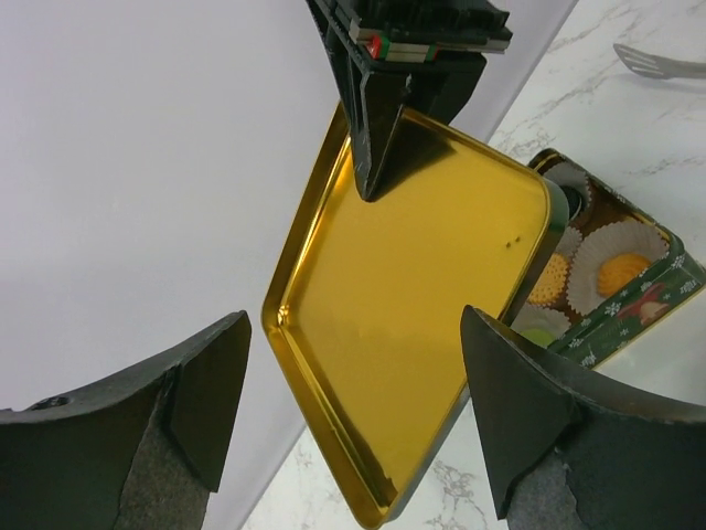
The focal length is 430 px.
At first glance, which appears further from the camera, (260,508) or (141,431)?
(260,508)

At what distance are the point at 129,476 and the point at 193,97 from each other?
468 millimetres

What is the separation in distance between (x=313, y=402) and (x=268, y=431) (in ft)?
1.315

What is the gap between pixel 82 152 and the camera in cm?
44.2

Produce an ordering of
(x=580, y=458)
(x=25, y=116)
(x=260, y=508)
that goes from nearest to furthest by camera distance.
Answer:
(x=580, y=458), (x=25, y=116), (x=260, y=508)

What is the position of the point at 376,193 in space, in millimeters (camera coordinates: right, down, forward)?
(10, -41, 246)

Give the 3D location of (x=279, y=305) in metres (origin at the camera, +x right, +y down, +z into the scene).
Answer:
(-0.061, 0.029, 0.329)

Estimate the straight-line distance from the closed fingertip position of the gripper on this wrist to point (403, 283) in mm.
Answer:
73

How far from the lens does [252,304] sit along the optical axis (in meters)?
0.554

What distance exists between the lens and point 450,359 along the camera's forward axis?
0.181 meters

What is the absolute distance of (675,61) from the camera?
38.8 centimetres

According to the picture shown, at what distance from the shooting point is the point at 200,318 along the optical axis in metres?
0.536

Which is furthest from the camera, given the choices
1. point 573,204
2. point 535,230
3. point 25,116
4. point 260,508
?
point 260,508

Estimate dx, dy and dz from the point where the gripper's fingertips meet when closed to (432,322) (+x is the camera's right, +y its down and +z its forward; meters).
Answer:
(0.035, 0.007, 0.045)

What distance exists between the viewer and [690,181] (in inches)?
12.98

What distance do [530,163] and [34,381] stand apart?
588 mm

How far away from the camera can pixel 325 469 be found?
1.747ft

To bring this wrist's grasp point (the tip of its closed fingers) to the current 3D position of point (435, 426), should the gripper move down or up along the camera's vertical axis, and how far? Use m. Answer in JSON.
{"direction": "down", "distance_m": 0.049}

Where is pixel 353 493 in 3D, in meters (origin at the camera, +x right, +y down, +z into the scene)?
(-0.003, 0.112, 0.213)

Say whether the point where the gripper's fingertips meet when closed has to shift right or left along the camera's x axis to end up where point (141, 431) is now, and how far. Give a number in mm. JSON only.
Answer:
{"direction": "left", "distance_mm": 37}

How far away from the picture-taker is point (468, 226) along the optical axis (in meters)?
0.182

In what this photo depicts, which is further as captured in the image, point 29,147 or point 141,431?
point 29,147

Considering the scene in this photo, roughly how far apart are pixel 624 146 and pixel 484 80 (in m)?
0.245

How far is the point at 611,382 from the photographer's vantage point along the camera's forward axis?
0.084 m

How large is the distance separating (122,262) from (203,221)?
0.100 meters

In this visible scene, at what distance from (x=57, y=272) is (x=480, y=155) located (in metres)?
0.479

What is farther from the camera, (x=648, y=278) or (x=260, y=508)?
(x=260, y=508)
